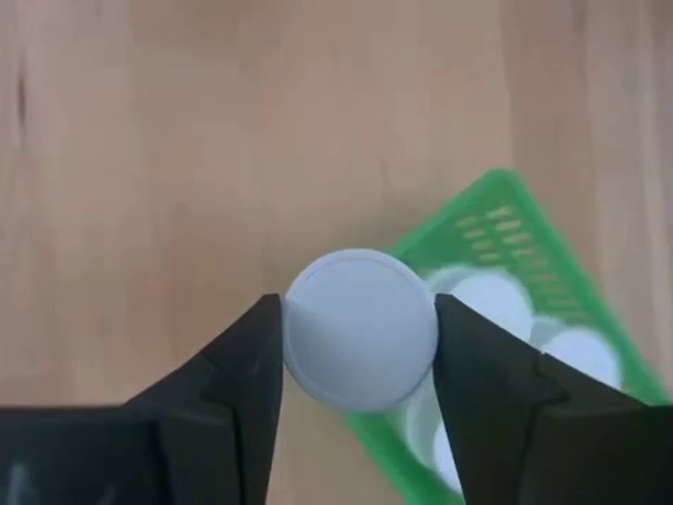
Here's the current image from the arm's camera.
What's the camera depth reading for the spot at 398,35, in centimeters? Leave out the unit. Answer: 23.7
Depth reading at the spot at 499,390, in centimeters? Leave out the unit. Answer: 7.3
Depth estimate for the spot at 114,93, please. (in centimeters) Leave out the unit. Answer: 20.3
